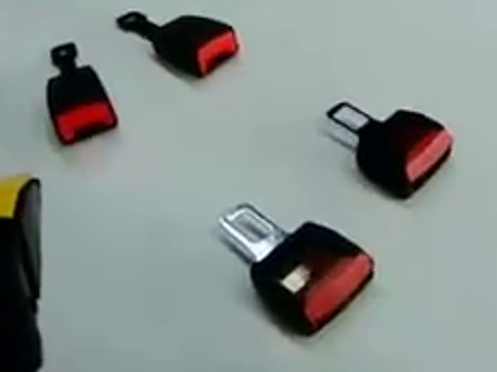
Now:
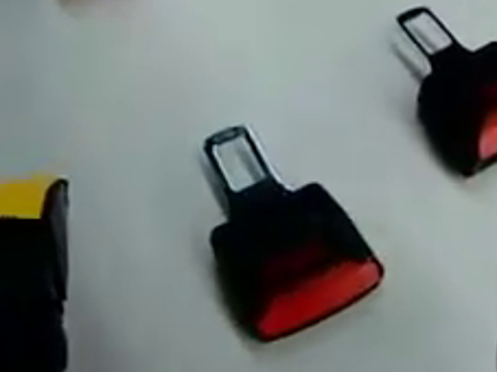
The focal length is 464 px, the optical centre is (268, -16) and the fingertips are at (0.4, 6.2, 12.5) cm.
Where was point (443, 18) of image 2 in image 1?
[359, 106]
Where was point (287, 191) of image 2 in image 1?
[289, 233]
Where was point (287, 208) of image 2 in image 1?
[296, 238]
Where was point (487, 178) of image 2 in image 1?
[419, 196]
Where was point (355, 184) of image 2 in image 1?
[332, 219]
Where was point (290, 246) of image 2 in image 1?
[306, 259]
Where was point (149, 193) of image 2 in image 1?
[187, 264]
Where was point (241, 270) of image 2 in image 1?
[278, 289]
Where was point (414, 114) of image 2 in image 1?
[355, 170]
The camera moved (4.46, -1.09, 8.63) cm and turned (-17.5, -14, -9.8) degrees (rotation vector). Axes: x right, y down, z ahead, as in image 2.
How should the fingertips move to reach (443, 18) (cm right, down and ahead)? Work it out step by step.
Same point in image 1: (359, 106)
Lens distortion: too large to triangulate
Estimated depth ≈ 23.6 cm
Right of the camera ≈ 9.4 cm
Down from the camera ≈ 1.8 cm
Offset = (right, down, depth) - fingertips = (9.4, 1.8, 23.6) - (0.4, 6.2, 12.5) = (9.0, -4.4, 11.1) cm
If I closed now, would that point be between the fingertips? no
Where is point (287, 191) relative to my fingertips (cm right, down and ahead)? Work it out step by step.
Same point in image 1: (289, 233)
Lens distortion: too large to triangulate
Estimated depth ≈ 15.9 cm
Right of the camera ≈ 0.7 cm
Down from the camera ≈ 7.6 cm
Offset = (right, down, depth) - fingertips = (0.7, 7.6, 15.9) - (0.4, 6.2, 12.5) = (0.3, 1.4, 3.4) cm
If I closed now, would that point be between the fingertips? no
